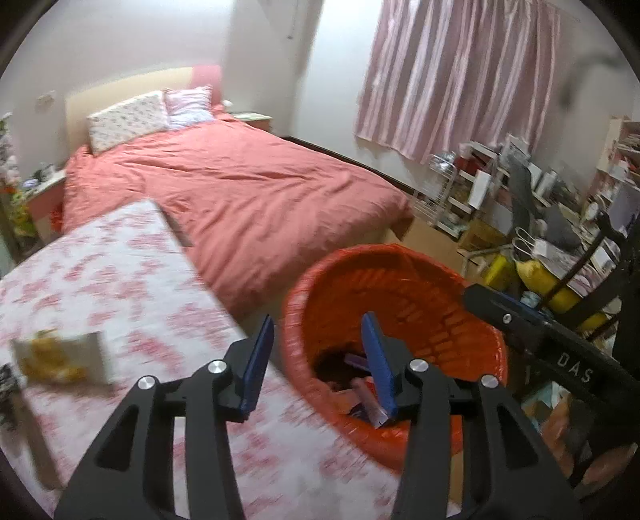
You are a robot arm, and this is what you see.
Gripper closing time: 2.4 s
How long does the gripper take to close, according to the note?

The gripper takes 2.4 s to close.

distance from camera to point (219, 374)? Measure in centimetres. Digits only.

6.9

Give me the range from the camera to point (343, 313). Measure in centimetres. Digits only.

36.5

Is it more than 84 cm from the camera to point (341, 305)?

no

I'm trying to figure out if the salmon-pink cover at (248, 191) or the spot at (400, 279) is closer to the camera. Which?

spot at (400, 279)

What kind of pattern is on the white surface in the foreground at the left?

It has a pinkish-red floral print.

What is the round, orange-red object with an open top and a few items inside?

It is a plastic basket or bin.

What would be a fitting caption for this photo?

A robot gripper reaches out in a bedroom with a neatly made bed and a cluttered corner.

